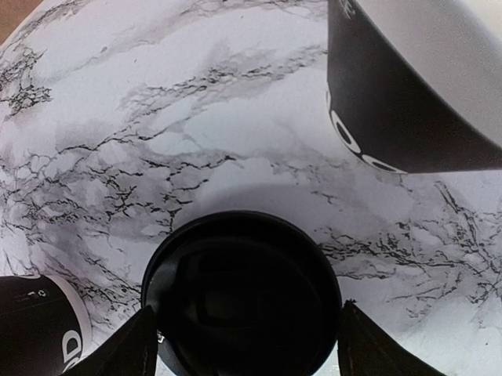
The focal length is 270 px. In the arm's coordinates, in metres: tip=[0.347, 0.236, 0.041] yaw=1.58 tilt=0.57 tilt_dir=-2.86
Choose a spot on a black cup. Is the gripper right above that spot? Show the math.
Black cup: pixel (44, 317)
Spot straight below the gripper: (247, 322)
Gap right in the picture ≈ -0.107 m
Gap up in the picture ≈ -0.016 m
Picture right, in the arm's axes = (cos(yaw), sin(yaw)) = (cos(1.58), sin(1.58)) = (-0.009, 1.000)
Picture up, in the arm's axes = (-sin(yaw), cos(yaw)) = (-1.000, -0.009)
Move = gap right × picture right + gap up × picture up = -0.107 × (-0.009, 1.000) + (-0.016) × (-1.000, -0.009) = (0.017, -0.107) m
Goal = tip + move = (0.347, 0.236) + (0.017, -0.107) = (0.364, 0.129) m
Distance to move = √(0.017² + (-0.107)²) = 0.108 m
Lined up (within 0.02 m)? 0.108 ≥ 0.02, so no
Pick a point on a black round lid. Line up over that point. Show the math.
Black round lid: pixel (241, 290)
Spot straight below the gripper: (247, 322)
Gap right in the picture ≈ -0.001 m
Gap up in the picture ≈ 0.014 m
Picture right, in the arm's axes = (cos(yaw), sin(yaw)) = (cos(1.58), sin(1.58)) = (-0.009, 1.000)
Picture up, in the arm's axes = (-sin(yaw), cos(yaw)) = (-1.000, -0.009)
Move = gap right × picture right + gap up × picture up = -0.001 × (-0.009, 1.000) + 0.014 × (-1.000, -0.009) = (-0.014, -0.001) m
Goal = tip + move = (0.347, 0.236) + (-0.014, -0.001) = (0.333, 0.235) m
Distance to move = √((-0.014)² + (-0.001)²) = 0.014 m
Lined up already (within 0.02 m)? 0.014 < 0.02, so yes
